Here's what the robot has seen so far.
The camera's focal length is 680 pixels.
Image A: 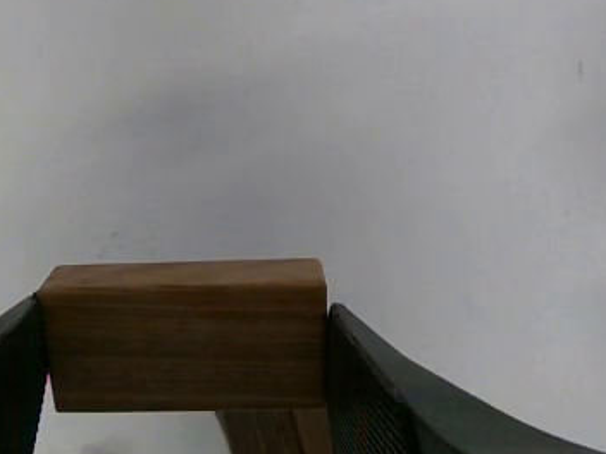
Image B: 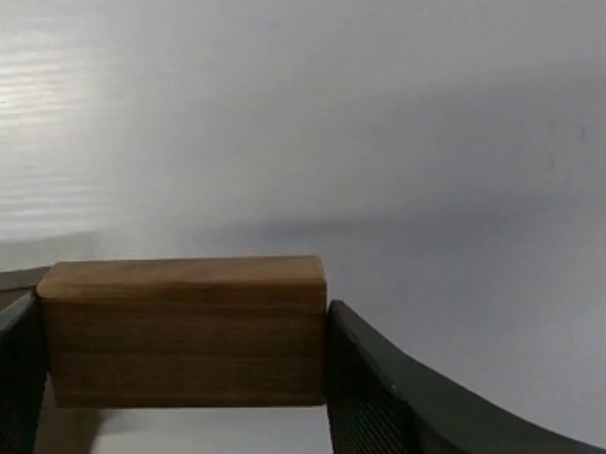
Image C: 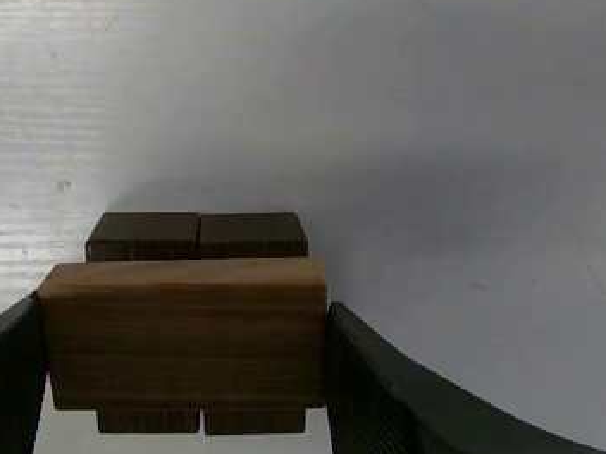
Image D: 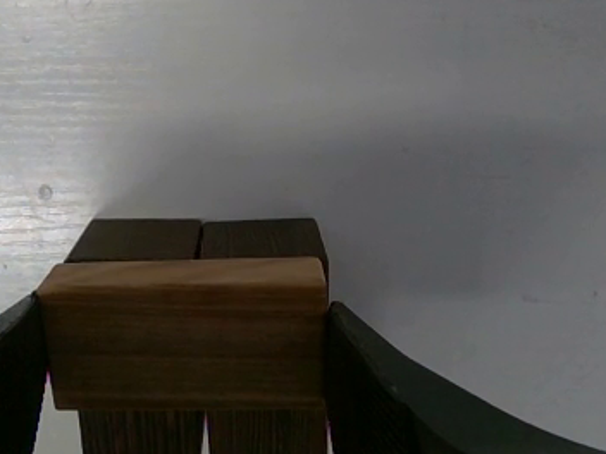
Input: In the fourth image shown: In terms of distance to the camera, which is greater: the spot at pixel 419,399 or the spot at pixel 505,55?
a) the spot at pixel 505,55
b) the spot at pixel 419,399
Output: a
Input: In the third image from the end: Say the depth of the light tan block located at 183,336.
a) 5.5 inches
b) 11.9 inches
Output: a
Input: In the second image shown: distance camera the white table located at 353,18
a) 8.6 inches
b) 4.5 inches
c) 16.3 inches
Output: a
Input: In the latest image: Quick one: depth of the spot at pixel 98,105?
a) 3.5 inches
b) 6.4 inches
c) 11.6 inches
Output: b
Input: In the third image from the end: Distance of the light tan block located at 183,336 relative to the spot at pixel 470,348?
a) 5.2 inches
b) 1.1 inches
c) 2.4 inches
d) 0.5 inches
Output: a
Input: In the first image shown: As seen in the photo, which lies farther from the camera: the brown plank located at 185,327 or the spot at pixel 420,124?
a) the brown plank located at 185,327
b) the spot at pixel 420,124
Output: b
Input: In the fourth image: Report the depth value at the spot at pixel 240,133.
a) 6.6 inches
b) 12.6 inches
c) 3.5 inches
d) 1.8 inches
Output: a
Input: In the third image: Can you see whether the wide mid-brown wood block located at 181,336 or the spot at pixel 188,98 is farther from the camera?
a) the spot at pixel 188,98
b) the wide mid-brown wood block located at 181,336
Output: a
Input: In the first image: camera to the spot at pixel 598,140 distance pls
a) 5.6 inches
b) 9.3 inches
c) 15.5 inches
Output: c
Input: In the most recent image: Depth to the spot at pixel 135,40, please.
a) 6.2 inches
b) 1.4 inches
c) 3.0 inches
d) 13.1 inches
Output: a
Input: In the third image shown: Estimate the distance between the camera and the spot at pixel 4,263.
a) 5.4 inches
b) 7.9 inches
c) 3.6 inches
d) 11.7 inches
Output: b
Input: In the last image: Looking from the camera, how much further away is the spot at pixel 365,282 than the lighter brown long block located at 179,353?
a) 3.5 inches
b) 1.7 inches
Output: b
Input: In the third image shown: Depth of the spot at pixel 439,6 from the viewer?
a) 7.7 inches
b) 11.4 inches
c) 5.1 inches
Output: a
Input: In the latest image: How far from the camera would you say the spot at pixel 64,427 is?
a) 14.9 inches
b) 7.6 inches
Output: b
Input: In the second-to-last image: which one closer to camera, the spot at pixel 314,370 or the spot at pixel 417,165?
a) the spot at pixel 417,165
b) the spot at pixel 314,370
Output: b
